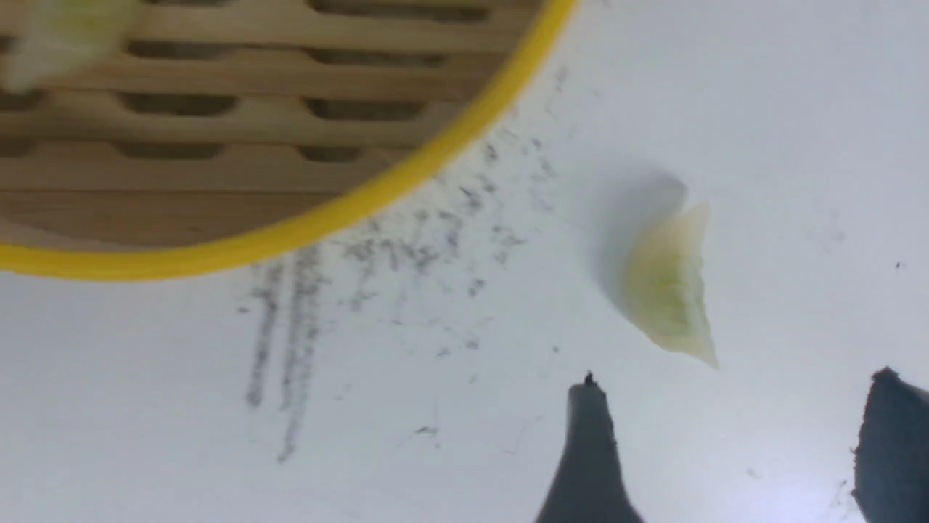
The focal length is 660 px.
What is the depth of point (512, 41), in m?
0.189
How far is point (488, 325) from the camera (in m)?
0.228
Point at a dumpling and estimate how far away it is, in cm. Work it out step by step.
Position in the image: (665, 262)
Opposite edges: (626, 291), (703, 286)
Size in the image = sqrt((703 - 626)^2 + (291 - 286)^2) = 77 px
True size: about 2.5 cm
Depth = focal length * true size / size in the image = 660 * 2.5 / 77 = 21.4 cm
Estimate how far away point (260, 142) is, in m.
0.185
